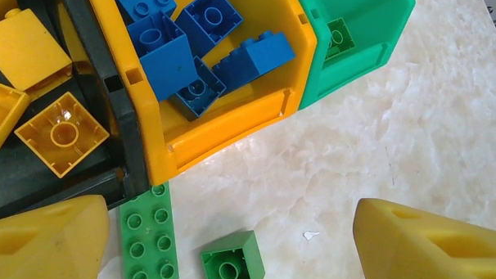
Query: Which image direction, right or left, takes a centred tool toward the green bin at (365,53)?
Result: right
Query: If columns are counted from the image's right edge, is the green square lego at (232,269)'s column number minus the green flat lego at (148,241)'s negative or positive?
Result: negative
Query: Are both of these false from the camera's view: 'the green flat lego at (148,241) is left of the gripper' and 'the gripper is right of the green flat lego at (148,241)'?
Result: no
